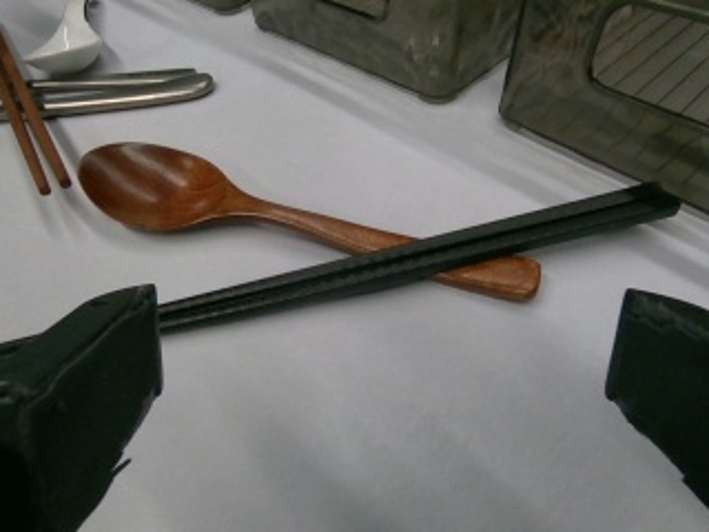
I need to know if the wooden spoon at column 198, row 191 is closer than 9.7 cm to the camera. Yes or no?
no
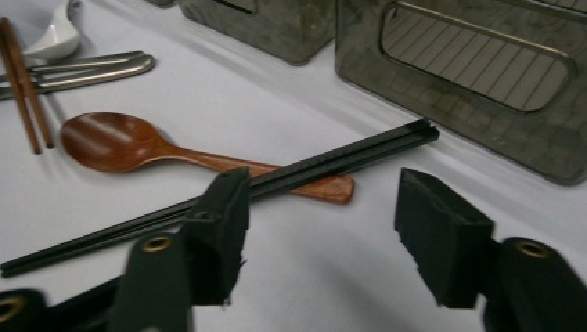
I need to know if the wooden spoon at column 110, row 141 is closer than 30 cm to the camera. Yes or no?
yes
